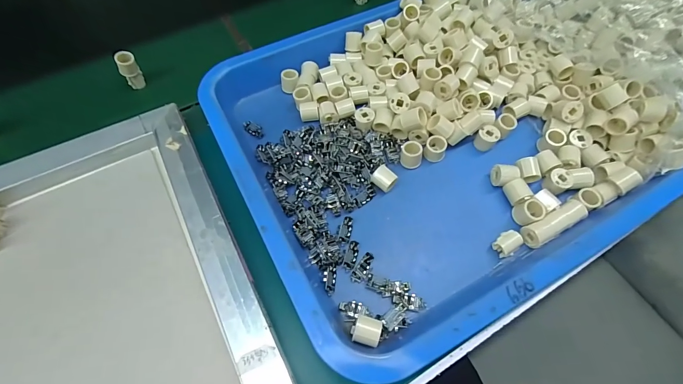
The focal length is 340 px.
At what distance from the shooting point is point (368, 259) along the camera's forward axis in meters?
0.282

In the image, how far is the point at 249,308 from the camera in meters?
0.252

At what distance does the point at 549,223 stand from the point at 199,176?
1.011 feet

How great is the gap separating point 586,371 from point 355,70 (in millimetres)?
1182

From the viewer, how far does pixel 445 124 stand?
0.315m

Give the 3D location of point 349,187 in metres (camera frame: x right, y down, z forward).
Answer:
(0.007, -0.005, 0.314)

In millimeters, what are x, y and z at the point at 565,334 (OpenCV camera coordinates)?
(704, 450, 1060)

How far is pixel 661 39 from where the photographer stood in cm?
33.2

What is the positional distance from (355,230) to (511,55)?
10.37 inches

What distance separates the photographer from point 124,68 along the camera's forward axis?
14.72 inches

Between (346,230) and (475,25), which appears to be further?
(475,25)

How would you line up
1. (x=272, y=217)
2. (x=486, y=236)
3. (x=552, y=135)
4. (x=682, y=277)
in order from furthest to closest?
1. (x=682, y=277)
2. (x=552, y=135)
3. (x=486, y=236)
4. (x=272, y=217)

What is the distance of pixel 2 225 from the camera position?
295 mm

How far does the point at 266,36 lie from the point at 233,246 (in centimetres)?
71.2

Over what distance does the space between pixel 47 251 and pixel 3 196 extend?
0.216 ft

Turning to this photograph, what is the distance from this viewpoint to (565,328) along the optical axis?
1.062 meters

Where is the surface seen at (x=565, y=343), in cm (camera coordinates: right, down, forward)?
(70.4, 47.6, 105.8)

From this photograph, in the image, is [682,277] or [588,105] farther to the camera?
[682,277]

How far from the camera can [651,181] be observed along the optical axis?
0.960ft

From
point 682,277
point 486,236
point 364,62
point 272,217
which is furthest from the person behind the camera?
point 682,277

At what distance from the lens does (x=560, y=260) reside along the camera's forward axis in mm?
252

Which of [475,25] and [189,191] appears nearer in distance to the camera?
[189,191]

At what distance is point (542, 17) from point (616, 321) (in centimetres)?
100.0
